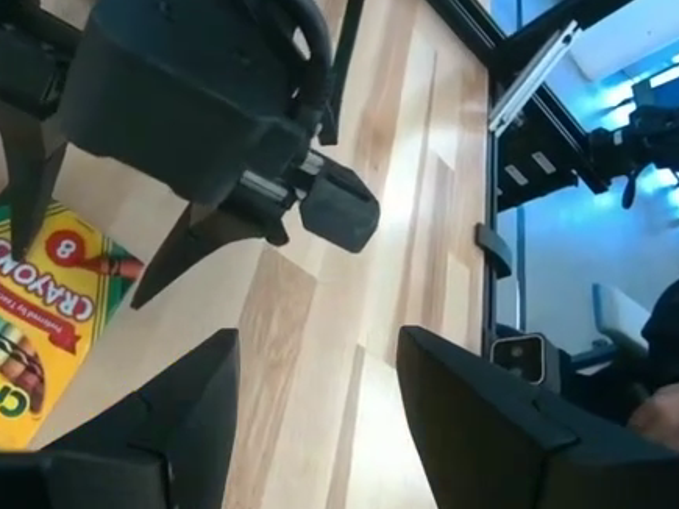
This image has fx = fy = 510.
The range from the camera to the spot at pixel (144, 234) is 257 millimeters.
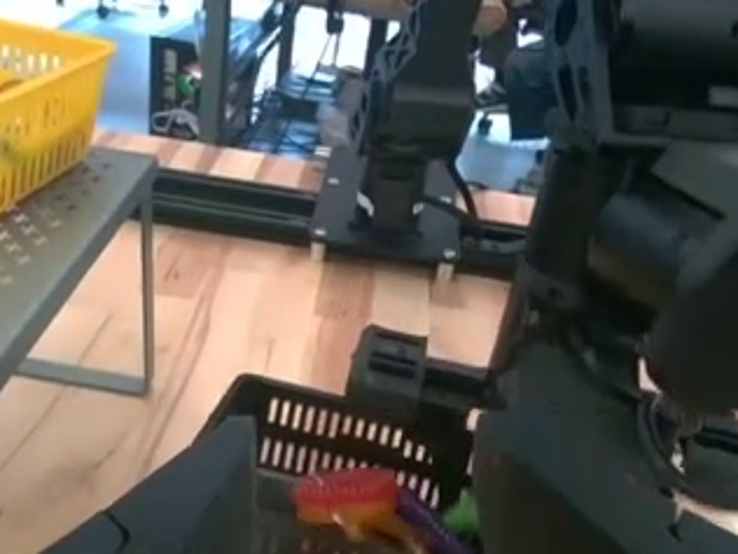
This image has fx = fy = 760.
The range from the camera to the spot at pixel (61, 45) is 353 millimeters.
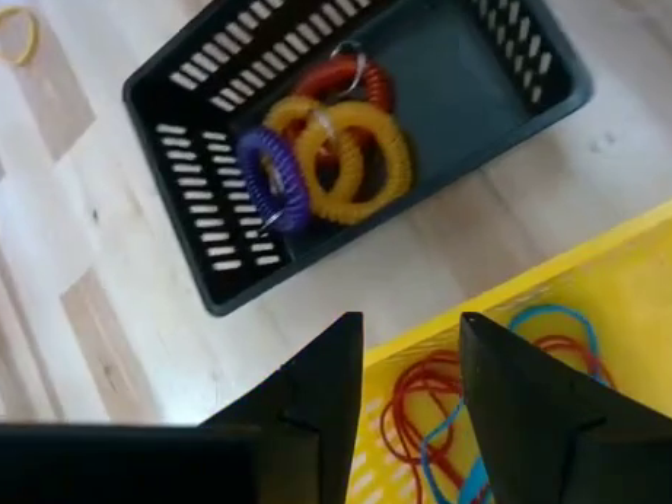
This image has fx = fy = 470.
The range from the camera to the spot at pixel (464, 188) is 199 millimeters.
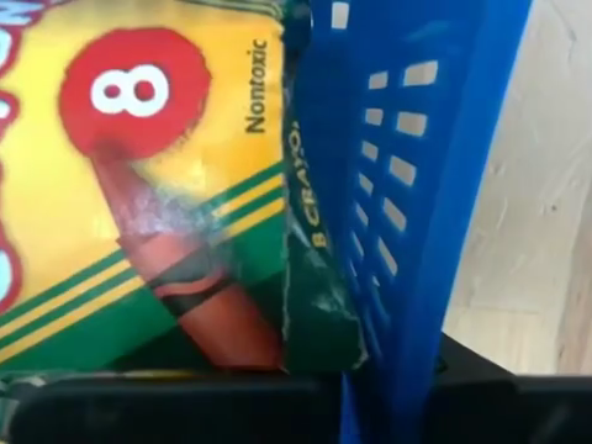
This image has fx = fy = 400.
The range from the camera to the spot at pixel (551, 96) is 93 millimeters.
